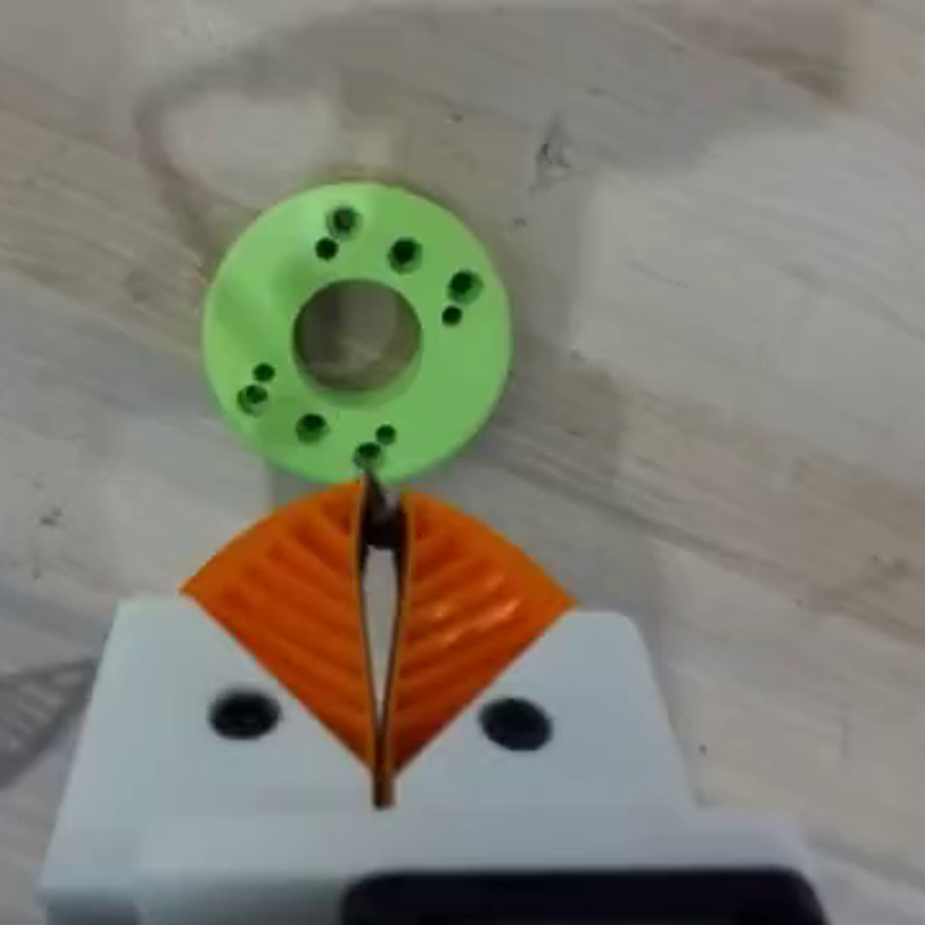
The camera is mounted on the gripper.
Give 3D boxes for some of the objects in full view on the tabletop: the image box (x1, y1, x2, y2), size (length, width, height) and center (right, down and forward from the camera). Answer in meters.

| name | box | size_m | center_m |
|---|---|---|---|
| green ring | [203, 182, 511, 483] | [0.085, 0.084, 0.020] | [-0.031, -0.038, 0.273] |

